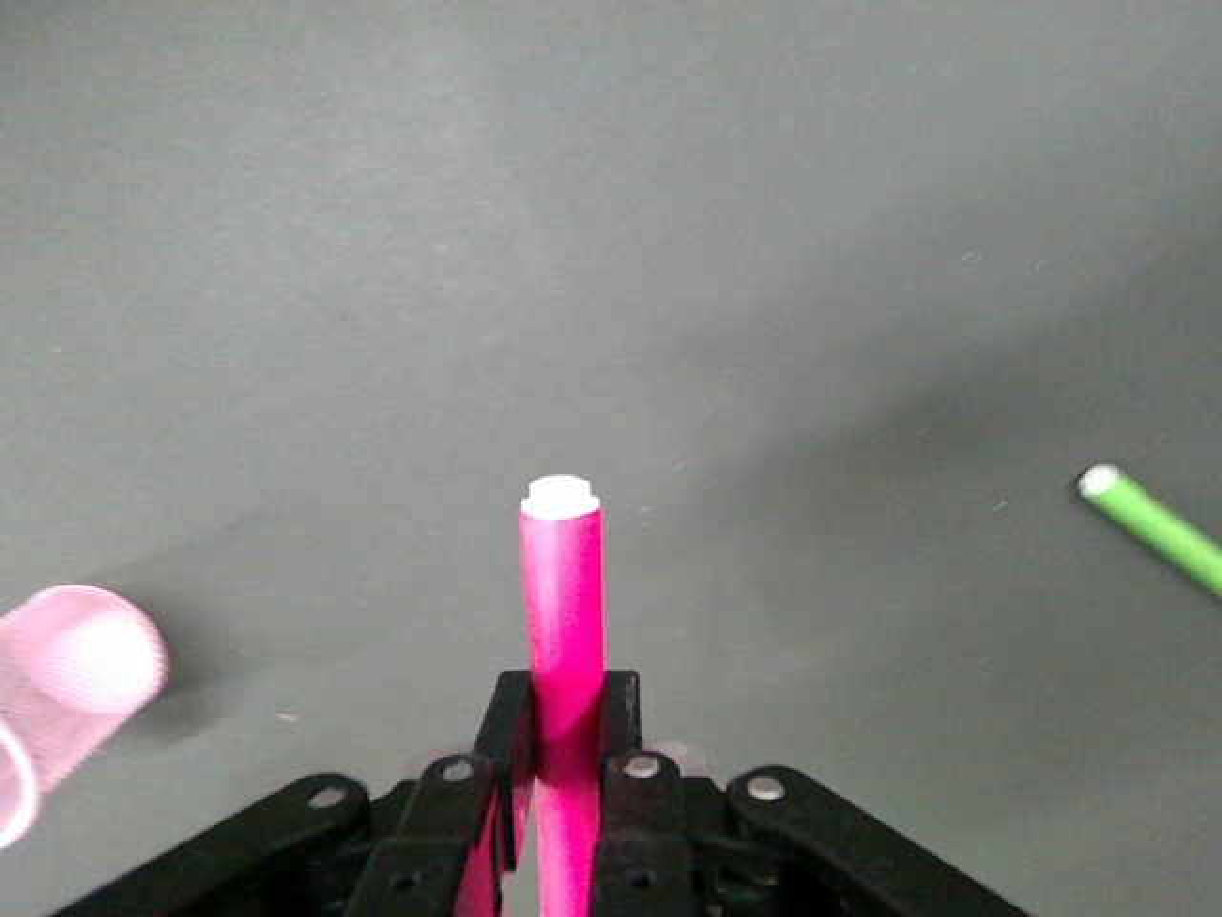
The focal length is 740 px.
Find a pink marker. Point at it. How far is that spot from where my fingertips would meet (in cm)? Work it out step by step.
Where the fingertips would meet: at (570, 746), depth: about 16.4 cm
Pink marker: at (564, 593), depth: about 14.4 cm
Ahead = object depth - fingertip depth = 14.4 - 16.4 = -2.0 cm
Right of the fingertips: about 0.0 cm
Down from the fingertips: about -3.8 cm
Total distance = sqrt(ahead^2 + right^2 + down^2) = sqrt((-2.0)^2 + 0.0^2 + (-3.8)^2) = 4.3 cm
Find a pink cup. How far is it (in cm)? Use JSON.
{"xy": [67, 688], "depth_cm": 35.1}
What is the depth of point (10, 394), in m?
0.36
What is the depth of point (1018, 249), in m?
0.32
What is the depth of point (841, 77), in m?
0.31
